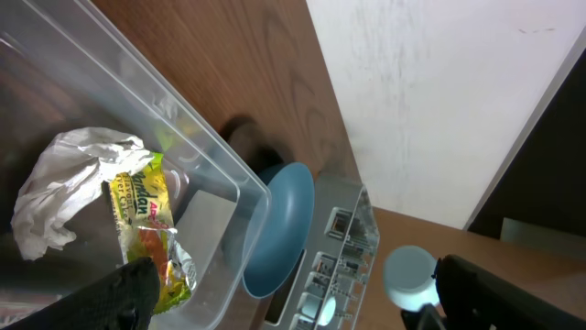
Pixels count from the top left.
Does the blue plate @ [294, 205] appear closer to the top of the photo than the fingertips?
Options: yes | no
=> yes
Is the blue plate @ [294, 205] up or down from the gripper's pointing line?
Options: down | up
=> down
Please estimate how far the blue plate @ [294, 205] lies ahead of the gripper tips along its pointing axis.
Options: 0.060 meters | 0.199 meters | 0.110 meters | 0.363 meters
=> 0.363 meters
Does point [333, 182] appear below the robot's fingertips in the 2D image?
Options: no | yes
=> no
